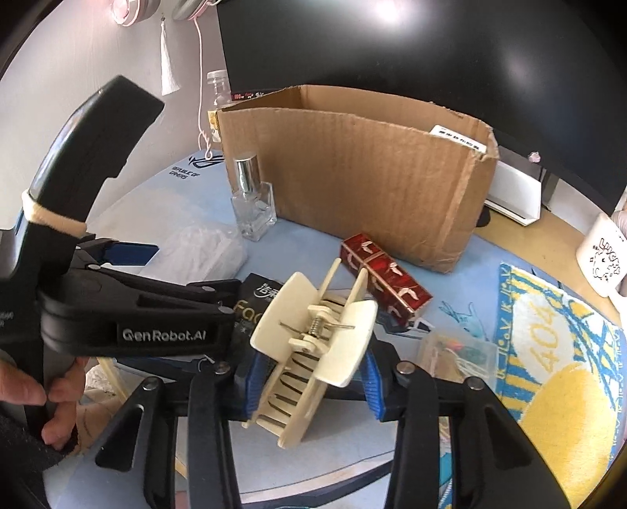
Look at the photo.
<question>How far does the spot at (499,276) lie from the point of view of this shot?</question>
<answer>Approximately 174 mm.</answer>
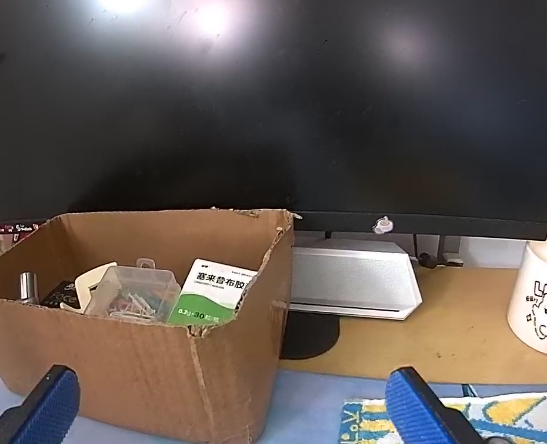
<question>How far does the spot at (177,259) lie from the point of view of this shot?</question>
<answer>Approximately 319 mm.</answer>
